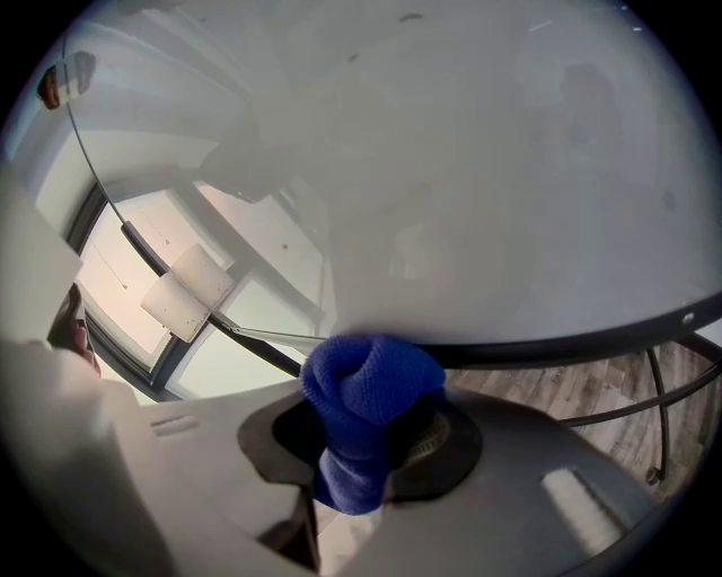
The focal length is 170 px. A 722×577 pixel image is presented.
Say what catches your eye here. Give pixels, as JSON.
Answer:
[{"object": "cloth", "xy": [367, 411]}]

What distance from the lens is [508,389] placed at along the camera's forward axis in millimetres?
569
